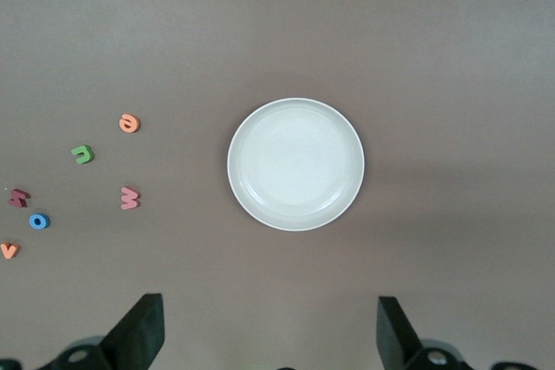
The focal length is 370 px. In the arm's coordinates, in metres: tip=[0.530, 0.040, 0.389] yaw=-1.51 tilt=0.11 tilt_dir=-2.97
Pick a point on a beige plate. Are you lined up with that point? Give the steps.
Beige plate: at (295, 164)
Spot straight below the gripper: (284, 154)
Gap right in the picture ≈ 0.017 m
Gap up in the picture ≈ -0.015 m
Picture right, in the arm's axes = (cos(yaw), sin(yaw)) = (cos(-1.51), sin(-1.51)) = (0.061, -0.998)
Picture up, in the arm's axes = (-sin(yaw), cos(yaw)) = (0.998, 0.061)
Move = gap right * picture right + gap up * picture up = 0.017 * (0.061, -0.998) + (-0.015) * (0.998, 0.061) = (-0.014, -0.018) m
New position = tip + move = (0.530, 0.040) + (-0.014, -0.018) = (0.516, 0.022) m
Distance to move = sqrt((-0.014)^2 + (-0.018)^2) = 0.023 m
Lined up (within 0.02 m)? 0.023 >= 0.02, so no
